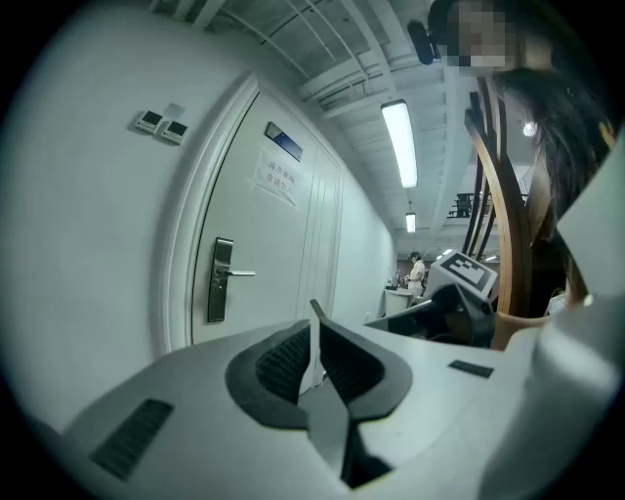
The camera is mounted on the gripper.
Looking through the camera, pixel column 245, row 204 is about 58.0cm away.
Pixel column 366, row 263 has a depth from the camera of 187.6cm.
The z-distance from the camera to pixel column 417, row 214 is 280.1cm.
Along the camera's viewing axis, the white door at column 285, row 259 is 77.0cm out.
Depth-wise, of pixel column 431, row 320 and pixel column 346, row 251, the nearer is pixel column 431, row 320.
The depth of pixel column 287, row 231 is 77.6cm.
